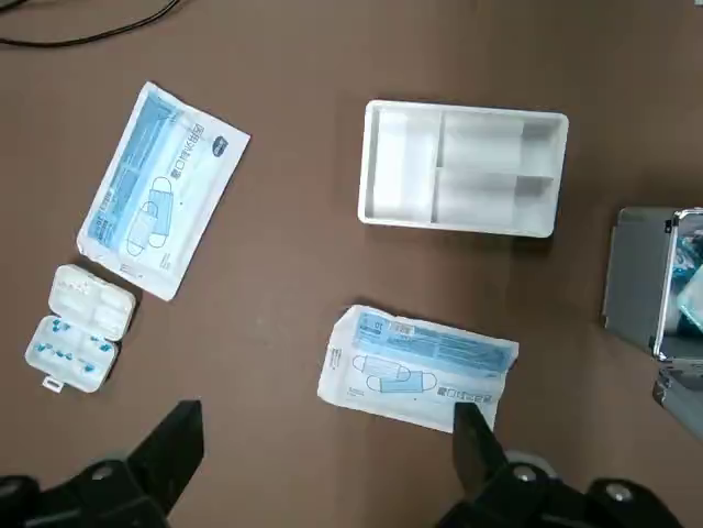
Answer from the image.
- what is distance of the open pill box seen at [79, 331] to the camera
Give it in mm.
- Close to 587 mm.
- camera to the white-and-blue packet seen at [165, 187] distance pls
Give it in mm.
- 553 mm.
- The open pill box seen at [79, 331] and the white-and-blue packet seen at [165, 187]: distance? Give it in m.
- roughly 0.238 m
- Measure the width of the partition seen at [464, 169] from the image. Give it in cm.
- I'd put it at 14.8 cm.
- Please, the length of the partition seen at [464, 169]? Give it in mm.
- That's around 239 mm.
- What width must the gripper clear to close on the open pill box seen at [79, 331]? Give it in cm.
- I'd estimate 11.3 cm.
